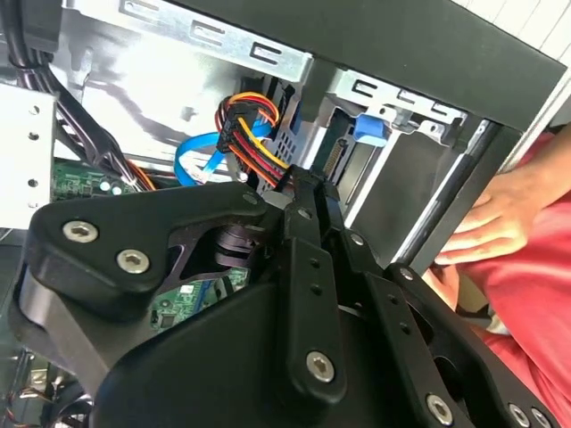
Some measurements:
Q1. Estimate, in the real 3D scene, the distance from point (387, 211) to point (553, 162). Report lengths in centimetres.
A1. My estimate is 35.9 cm.

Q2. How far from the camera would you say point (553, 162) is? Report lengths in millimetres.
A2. Estimated at 468 mm.

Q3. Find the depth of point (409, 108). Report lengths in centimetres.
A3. About 16.8 cm from the camera.

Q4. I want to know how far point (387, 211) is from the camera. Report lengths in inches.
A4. The camera is 10.2 in from point (387, 211).

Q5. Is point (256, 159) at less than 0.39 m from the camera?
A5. Yep.

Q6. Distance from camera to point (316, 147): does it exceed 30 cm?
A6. Nope.

